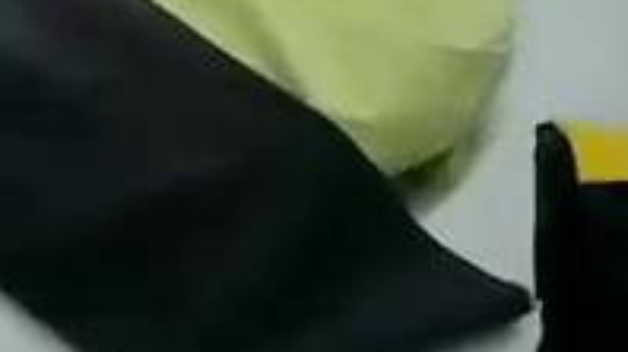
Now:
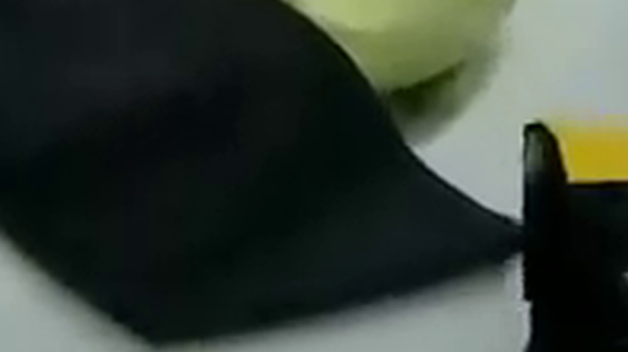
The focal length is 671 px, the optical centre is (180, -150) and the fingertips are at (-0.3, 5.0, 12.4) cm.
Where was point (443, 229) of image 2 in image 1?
[445, 299]
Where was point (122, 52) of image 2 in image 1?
[130, 137]
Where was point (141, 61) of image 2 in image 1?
[149, 145]
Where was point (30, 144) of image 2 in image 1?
[52, 231]
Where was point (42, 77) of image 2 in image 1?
[61, 170]
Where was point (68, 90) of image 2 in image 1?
[83, 176]
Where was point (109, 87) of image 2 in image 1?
[121, 171]
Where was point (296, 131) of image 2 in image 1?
[304, 208]
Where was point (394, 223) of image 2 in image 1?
[399, 295]
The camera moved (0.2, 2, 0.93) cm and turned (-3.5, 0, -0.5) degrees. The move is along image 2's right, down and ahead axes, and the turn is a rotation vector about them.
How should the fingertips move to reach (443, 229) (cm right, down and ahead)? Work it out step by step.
Match in image 1: (445, 299)
Lens distortion: too large to triangulate
Estimated depth ≈ 16.5 cm
Right of the camera ≈ 7.8 cm
Down from the camera ≈ 11.3 cm
Offset = (right, down, depth) - fingertips = (7.8, 11.3, 16.5) - (-0.3, 5.0, 12.4) = (8.1, 6.3, 4.1) cm
Would closing now pinch that exact spot? no
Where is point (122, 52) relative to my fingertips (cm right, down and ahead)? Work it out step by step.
Match in image 1: (130, 137)
Lens distortion: too large to triangulate
Estimated depth ≈ 18.7 cm
Right of the camera ≈ -1.7 cm
Down from the camera ≈ 5.8 cm
Offset = (right, down, depth) - fingertips = (-1.7, 5.8, 18.7) - (-0.3, 5.0, 12.4) = (-1.4, 0.8, 6.3) cm
Would closing now pinch that exact spot? no
